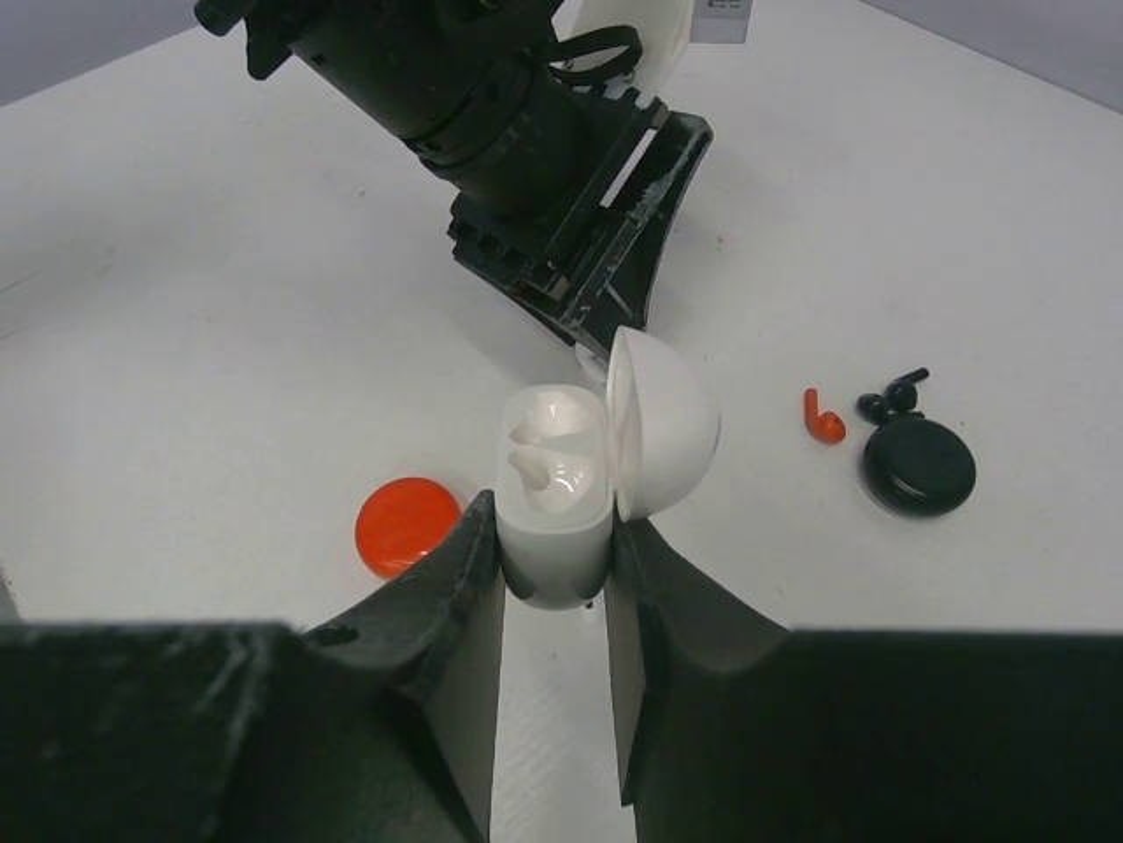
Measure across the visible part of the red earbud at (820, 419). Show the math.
Actual size ≈ 2.8 cm
Edge pixels: (804, 401), (840, 442)
Size in pixels = √((840 - 804)² + (442 - 401)²) = 55 px
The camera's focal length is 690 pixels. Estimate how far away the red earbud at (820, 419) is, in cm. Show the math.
Distance from the camera = focal length · actual size / size in pixels = 690 · 2.8 / 55 = 35.1 cm
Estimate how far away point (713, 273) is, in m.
0.403
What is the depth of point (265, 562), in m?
0.317
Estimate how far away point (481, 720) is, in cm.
9.6
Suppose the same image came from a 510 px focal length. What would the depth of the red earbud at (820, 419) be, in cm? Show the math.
Distance from the camera = focal length · actual size / size in pixels = 510 · 2.8 / 55 = 26.0 cm
